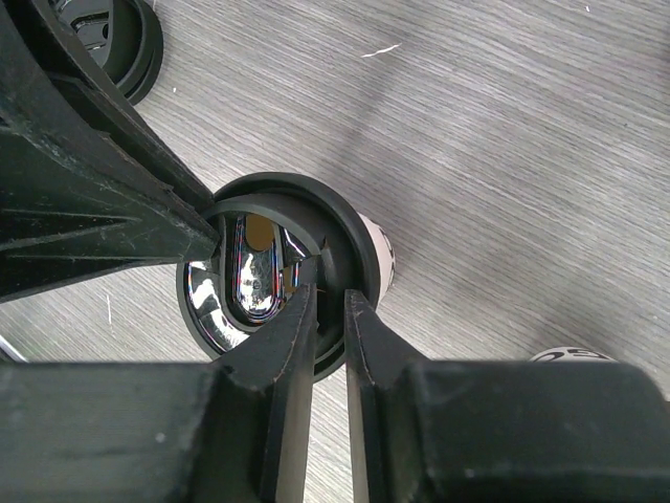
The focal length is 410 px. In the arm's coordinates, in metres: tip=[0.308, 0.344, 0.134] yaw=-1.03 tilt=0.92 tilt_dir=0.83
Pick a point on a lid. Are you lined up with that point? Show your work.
Lid: at (351, 236)
Spot straight below the gripper: (328, 300)
Error right in the picture ≈ 0.007 m
Error up in the picture ≈ 0.024 m
Picture right, in the arm's axes = (cos(yaw), sin(yaw)) = (cos(-1.03), sin(-1.03)) = (0.515, -0.857)
Picture up, in the arm's axes = (-sin(yaw), cos(yaw)) = (0.857, 0.515)
Move = error right × picture right + error up × picture up = 0.007 × (0.515, -0.857) + 0.024 × (0.857, 0.515) = (0.024, 0.006) m
Target = tip + move = (0.308, 0.344) + (0.024, 0.006) = (0.332, 0.350) m
Length of the move = √(0.024² + 0.006²) = 0.025 m
Lined up (within 0.02 m)? 0.025 ≥ 0.02, so no
